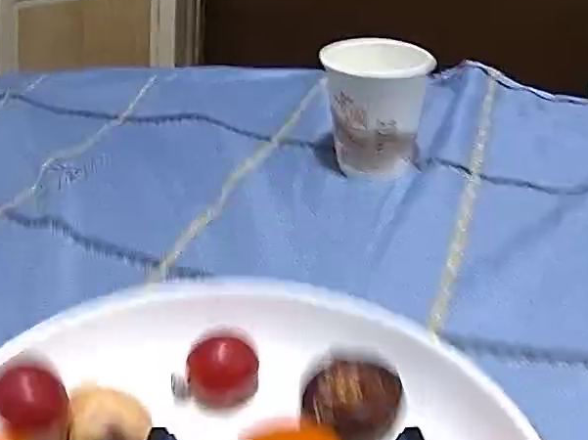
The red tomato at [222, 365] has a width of 2.9 cm.
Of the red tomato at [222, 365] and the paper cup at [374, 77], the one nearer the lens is the red tomato.
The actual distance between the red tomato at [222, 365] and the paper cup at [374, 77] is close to 20.7 cm.
